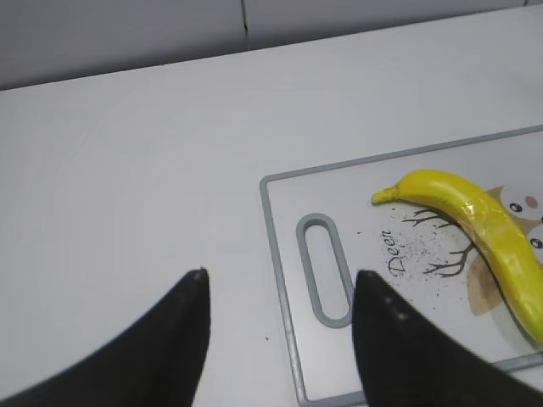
how much distance between gripper fingers and the banana at (456, 197)
A. 46.1 cm
B. 31.3 cm
B
